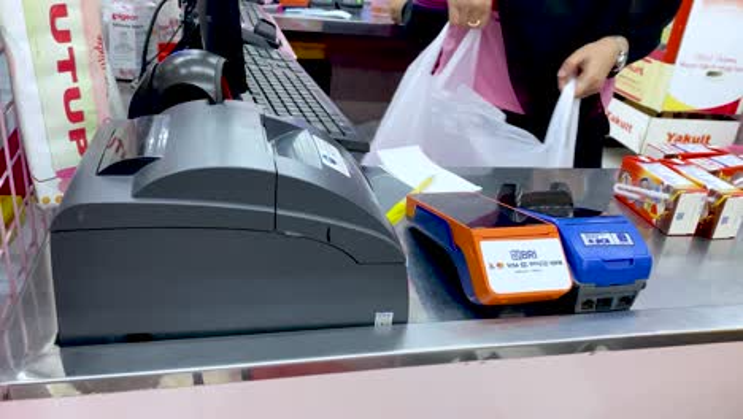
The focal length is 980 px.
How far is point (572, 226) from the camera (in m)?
0.719
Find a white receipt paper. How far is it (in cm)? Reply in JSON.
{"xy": [421, 170], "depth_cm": 95.6}
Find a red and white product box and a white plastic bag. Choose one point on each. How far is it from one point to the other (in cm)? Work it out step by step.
Red and white product box: at (661, 196), depth ≈ 85.2 cm
White plastic bag: at (469, 118), depth ≈ 99.4 cm
Difference in the image plane ≈ 17.2 cm
Depth difference = 99.4 − 85.2 = 14.2 cm
Straight-line distance = √(difference in the image plane² + depth difference²) = √(17.2² + 14.2²) = 22.3 cm
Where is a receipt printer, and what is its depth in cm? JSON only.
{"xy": [219, 230], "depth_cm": 61.9}
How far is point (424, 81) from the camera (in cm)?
101.7
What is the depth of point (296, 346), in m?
0.653
